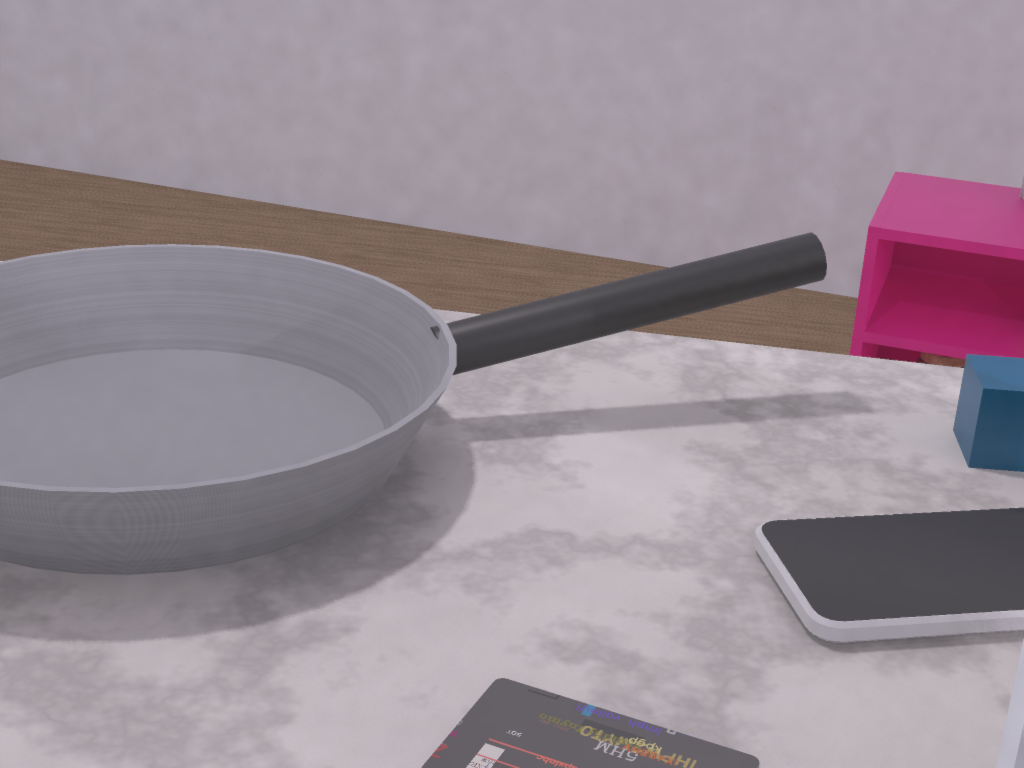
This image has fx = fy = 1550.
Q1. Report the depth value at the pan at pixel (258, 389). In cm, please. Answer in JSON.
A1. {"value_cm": 66.6}

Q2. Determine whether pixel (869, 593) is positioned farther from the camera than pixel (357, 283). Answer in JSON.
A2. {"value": false}

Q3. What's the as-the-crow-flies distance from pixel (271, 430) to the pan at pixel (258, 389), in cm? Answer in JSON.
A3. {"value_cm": 4.1}

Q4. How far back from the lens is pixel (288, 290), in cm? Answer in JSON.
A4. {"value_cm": 69.8}

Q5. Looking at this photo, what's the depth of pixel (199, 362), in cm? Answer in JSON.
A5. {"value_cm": 68.9}

